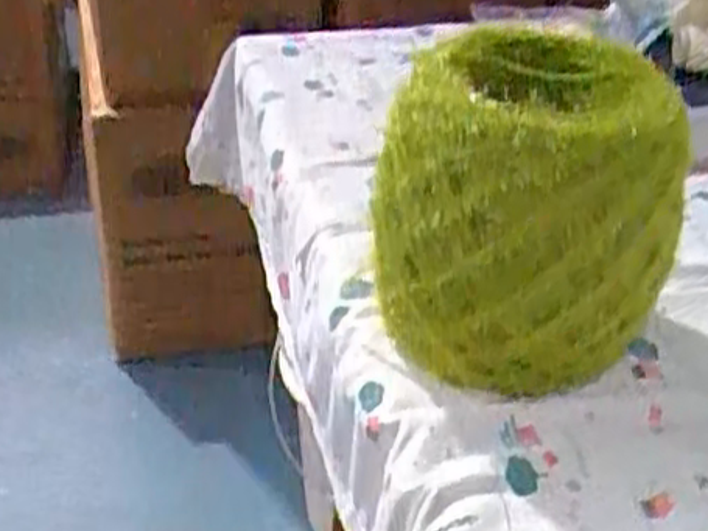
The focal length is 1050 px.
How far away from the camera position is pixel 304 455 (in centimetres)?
159.7

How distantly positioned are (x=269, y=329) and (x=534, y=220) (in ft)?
3.618

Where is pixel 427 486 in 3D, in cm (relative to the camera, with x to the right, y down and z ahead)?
(3.6, 10.8, 50.8)

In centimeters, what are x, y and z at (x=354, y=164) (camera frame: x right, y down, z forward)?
(0.0, -7.6, 79.5)

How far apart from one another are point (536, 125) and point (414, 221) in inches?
3.31

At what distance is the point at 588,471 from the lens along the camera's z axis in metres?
0.515

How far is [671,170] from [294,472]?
46.84 inches

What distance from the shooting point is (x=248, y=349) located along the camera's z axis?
1634 millimetres

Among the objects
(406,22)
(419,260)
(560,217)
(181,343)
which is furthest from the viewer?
(181,343)

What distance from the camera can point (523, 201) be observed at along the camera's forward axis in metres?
0.485

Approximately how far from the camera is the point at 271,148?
0.884 meters

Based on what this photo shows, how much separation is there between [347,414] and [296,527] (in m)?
1.065

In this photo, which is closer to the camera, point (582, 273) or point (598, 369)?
point (582, 273)

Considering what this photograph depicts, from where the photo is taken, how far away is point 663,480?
20.21 inches

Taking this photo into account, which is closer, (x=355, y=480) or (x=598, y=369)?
(x=598, y=369)

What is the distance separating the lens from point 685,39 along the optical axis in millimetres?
863

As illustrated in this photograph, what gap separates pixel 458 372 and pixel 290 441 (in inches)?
43.09

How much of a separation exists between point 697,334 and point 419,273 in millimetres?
189

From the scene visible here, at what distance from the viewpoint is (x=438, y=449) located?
524mm

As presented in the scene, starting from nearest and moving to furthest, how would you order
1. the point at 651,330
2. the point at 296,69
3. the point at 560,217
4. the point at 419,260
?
the point at 560,217
the point at 419,260
the point at 651,330
the point at 296,69

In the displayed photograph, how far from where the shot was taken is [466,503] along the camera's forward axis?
1.615 feet

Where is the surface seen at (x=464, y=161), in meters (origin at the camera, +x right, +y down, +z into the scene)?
(0.053, -0.050, 0.501)
